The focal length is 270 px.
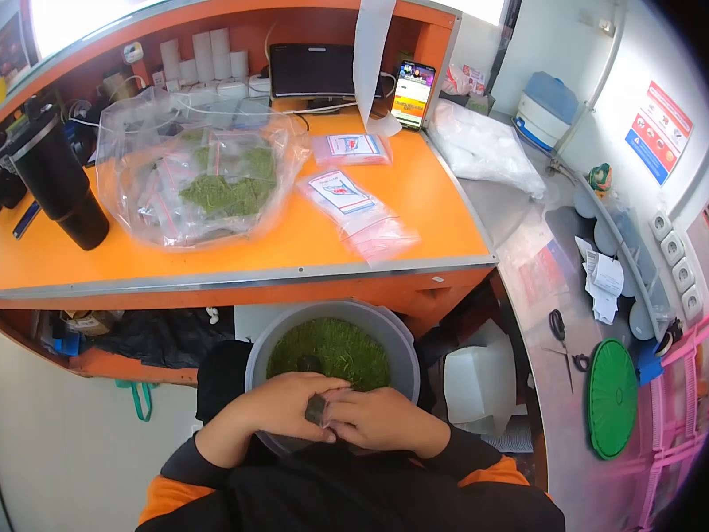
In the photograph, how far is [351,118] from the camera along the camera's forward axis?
1.794 feet

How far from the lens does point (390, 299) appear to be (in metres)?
0.417

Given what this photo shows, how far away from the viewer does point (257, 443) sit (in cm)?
29.7

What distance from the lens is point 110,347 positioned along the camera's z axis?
74.9 cm

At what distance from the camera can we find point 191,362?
837 millimetres

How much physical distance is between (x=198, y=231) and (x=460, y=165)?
1.655ft

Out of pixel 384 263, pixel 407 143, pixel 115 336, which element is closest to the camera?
pixel 384 263

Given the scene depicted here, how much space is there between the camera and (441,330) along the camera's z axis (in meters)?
1.123

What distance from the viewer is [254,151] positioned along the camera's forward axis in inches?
13.62

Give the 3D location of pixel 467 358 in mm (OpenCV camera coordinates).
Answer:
(294, 231, 627)

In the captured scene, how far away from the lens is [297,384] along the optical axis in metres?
0.277

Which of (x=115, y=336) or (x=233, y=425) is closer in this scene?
(x=233, y=425)

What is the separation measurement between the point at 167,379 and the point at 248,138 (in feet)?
3.011

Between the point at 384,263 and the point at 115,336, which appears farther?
the point at 115,336

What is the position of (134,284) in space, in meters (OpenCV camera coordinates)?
(-0.289, 0.024, 0.273)

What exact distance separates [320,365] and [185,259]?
31.4 centimetres

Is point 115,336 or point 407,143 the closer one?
point 407,143

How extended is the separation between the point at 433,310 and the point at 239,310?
72.7 cm

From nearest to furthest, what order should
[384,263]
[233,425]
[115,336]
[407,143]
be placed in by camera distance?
1. [233,425]
2. [384,263]
3. [407,143]
4. [115,336]

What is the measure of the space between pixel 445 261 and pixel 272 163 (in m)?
0.281

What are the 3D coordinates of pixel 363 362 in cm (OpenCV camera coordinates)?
(1.9, 17.5, 47.8)

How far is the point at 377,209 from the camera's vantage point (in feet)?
1.242

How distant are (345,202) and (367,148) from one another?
0.153 meters
